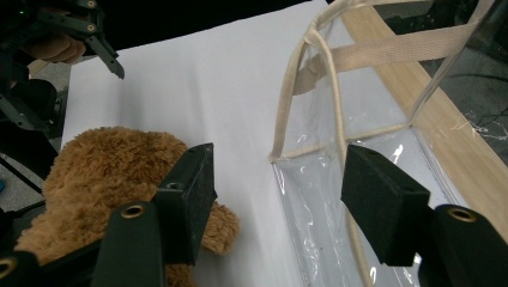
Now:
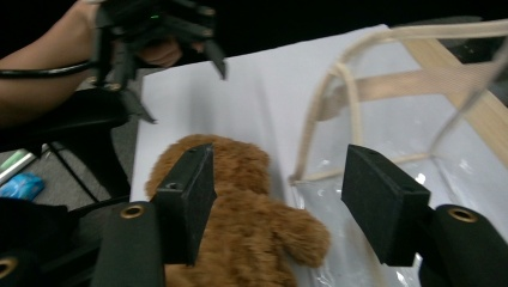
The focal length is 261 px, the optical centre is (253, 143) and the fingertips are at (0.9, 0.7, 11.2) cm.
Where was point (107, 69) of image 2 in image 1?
out of view
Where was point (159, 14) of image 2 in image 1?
[25, 10]
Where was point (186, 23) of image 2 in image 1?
[64, 18]
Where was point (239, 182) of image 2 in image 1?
[135, 175]
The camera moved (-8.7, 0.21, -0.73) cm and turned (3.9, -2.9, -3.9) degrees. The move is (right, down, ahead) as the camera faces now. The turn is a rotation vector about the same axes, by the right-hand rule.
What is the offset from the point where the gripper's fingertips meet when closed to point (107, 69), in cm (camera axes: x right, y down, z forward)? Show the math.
Match in image 1: out of view, so can't triangulate
Estimated depth ≈ 26.1 cm
Right of the camera ≈ -14.8 cm
Down from the camera ≈ -7.4 cm
From the fingertips = (right, down, depth) − fingertips = (-14.8, -7.4, 26.1) − (0.9, 0.7, 11.2) = (-15.7, -8.1, 14.9) cm
If I closed now, would that point be between the fingertips? no
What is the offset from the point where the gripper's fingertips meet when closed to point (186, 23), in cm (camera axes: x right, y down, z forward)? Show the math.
Match in image 1: (64, 18)
Lens distortion: small
With the camera's turn undone = (64, 18) rotated by (-3.9, 2.9, 3.9) degrees = (96, 32)
Shift in x = 96 − 186 = -90 px
Pixels from centre = 96 − 253 = -157 px
Depth = (focal length × move right − pixels from centre × move ahead) / shift = (261 × (-8.7) − (-157) × (-0.73)) / (-90) = (-2270.7 − 114.61) / (-90) = -2385.31 / (-90) = 26.5 cm
Right of the camera ≈ -6.9 cm
Down from the camera ≈ -12.3 cm
From the fingertips = (right, down, depth) − fingertips = (-6.9, -12.3, 26.5) − (0.9, 0.7, 11.2) = (-7.8, -13.0, 15.3) cm
If I closed now, would that point be between the fingertips? no
